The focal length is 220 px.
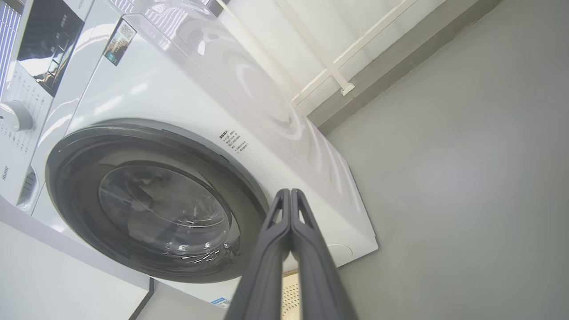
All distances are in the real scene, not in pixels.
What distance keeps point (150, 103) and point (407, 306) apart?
2.064 feet

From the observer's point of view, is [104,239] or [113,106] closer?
[113,106]

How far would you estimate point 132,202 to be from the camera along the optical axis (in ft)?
1.620

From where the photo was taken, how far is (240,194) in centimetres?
41.0

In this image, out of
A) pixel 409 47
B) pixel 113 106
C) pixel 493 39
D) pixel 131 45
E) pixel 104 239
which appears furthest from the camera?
pixel 409 47

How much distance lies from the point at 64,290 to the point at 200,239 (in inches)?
64.15

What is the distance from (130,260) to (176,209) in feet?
0.742

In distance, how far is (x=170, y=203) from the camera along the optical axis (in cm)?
49.3

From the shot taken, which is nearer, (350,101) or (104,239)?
(104,239)

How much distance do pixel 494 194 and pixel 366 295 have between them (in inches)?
14.66

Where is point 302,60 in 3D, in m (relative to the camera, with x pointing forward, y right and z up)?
(1.246, 0.117, 0.675)

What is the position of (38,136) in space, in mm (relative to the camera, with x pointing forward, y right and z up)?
(396, -466, 80)

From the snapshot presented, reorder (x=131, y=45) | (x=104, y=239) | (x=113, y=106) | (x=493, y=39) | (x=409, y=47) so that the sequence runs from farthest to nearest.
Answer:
(x=409, y=47)
(x=493, y=39)
(x=104, y=239)
(x=113, y=106)
(x=131, y=45)

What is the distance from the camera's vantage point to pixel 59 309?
4.588 ft

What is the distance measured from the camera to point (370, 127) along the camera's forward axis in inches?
38.84

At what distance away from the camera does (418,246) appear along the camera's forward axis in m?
0.515

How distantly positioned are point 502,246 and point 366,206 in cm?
35.1

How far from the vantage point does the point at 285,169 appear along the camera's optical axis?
416 millimetres

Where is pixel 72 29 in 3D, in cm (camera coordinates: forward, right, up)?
(29.2, -29.8, 21.2)

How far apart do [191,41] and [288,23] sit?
0.967 m

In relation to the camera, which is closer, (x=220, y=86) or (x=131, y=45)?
(x=131, y=45)

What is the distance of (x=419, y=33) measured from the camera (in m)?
1.034

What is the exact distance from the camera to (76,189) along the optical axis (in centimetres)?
43.1
